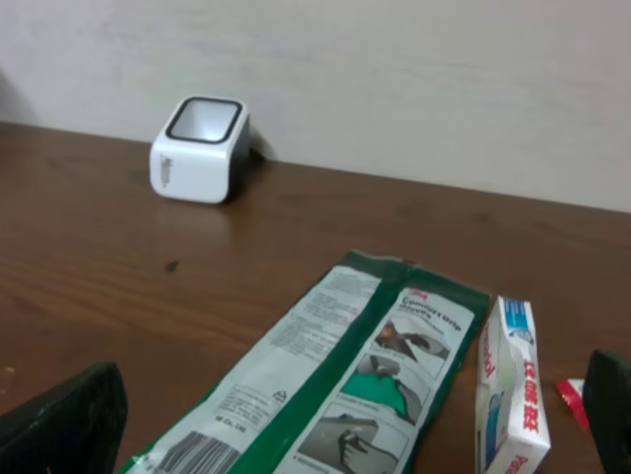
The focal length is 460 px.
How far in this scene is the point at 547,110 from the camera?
52.7 centimetres

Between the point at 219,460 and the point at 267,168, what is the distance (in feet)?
1.40

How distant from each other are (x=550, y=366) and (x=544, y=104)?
1.094 ft

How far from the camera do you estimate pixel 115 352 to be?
0.33 meters

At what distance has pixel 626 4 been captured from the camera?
17.91 inches

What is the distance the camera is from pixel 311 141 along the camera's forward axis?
24.25 inches

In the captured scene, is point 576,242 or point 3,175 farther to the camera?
point 3,175

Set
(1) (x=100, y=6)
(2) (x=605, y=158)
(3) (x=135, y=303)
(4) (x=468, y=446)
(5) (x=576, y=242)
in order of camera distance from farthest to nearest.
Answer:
1. (1) (x=100, y=6)
2. (2) (x=605, y=158)
3. (5) (x=576, y=242)
4. (3) (x=135, y=303)
5. (4) (x=468, y=446)

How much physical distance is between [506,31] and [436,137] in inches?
5.65

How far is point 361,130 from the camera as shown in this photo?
0.59 meters

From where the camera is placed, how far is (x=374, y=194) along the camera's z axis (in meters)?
0.56

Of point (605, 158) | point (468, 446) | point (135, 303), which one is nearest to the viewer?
point (468, 446)

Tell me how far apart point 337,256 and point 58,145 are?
0.44 m

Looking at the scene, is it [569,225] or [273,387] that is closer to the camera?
[273,387]

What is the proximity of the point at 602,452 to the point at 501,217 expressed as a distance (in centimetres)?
48.1

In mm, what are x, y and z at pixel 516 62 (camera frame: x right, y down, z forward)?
(232, -201, 507)

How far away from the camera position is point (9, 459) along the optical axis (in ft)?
0.22

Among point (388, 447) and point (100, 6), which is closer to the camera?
point (388, 447)

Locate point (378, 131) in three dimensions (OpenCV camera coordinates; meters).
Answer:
(0.083, -0.137, 0.587)

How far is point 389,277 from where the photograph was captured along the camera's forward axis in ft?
1.32

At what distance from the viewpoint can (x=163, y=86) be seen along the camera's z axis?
621 mm

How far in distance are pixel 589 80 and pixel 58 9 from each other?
66.1 cm

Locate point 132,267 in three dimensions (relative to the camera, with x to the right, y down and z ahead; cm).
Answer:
(-15.8, 2.7, 40.8)
